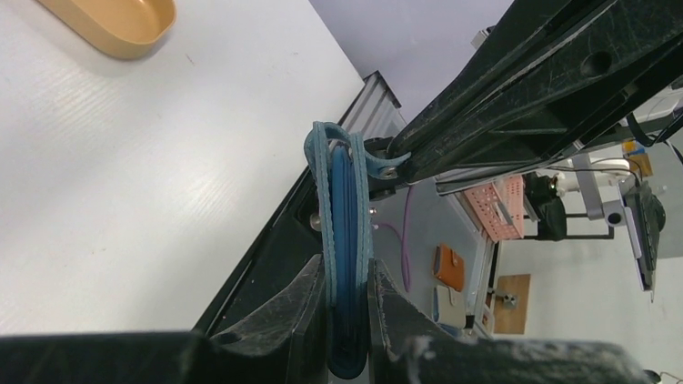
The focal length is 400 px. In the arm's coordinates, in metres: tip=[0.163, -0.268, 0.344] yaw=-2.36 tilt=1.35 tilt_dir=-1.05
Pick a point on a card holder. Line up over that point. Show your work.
Card holder: at (343, 205)
Going straight down, the gripper lands at: (87, 316)
Gap right in the picture ≈ -0.028 m (measured parallel to the ground, though from here the point appears right of the landing spot)
Gap up in the picture ≈ 0.009 m
Picture right, in the arm's axes = (cos(yaw), sin(yaw)) = (cos(-2.36), sin(-2.36)) = (-0.710, -0.704)
Picture up, in the arm's axes = (-sin(yaw), cos(yaw)) = (0.704, -0.710)
Move = gap right × picture right + gap up × picture up = -0.028 × (-0.710, -0.704) + 0.009 × (0.704, -0.710) = (0.026, 0.013) m
Target = tip + move = (0.163, -0.268) + (0.026, 0.013) = (0.189, -0.255) m
Distance to move = √(0.026² + 0.013²) = 0.029 m
Lined up already (within 0.02 m)? 0.029 ≥ 0.02, so no
